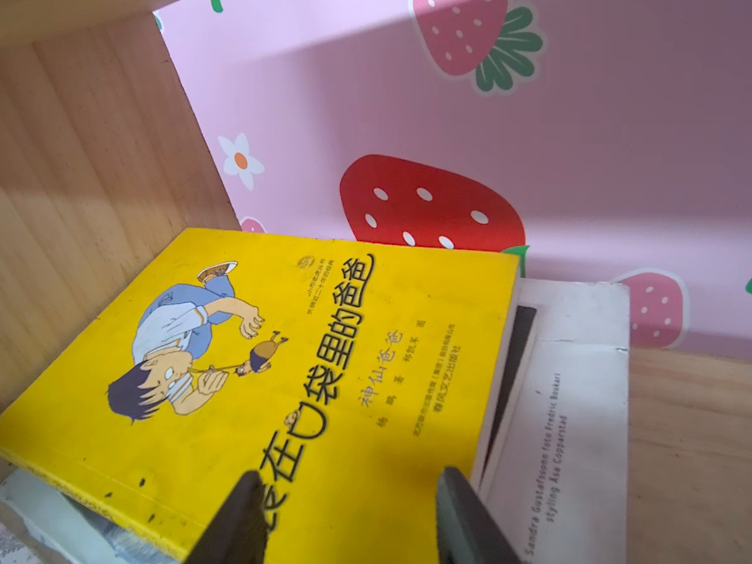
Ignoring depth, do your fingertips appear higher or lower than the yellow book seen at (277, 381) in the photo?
Lower
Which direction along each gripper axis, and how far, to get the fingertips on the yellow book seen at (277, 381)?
Left: 1.1 in, down: 1.2 in, forward: 2.7 in
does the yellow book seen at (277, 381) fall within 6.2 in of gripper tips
Yes
